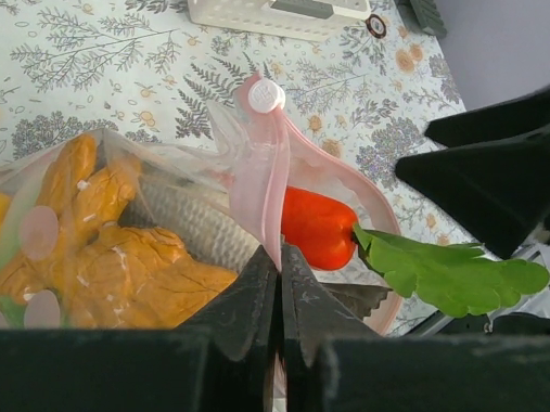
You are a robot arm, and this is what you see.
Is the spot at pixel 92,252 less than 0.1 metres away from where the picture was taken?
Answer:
no
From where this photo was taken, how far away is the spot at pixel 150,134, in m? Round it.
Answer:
0.45 metres, roughly.
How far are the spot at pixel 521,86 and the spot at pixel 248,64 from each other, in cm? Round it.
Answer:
About 47 centimetres apart.
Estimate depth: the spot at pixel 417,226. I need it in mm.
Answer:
It's about 630 millimetres away.
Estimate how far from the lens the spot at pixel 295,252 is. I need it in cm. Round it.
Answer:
Around 14 centimetres.
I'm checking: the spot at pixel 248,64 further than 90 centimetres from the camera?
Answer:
no
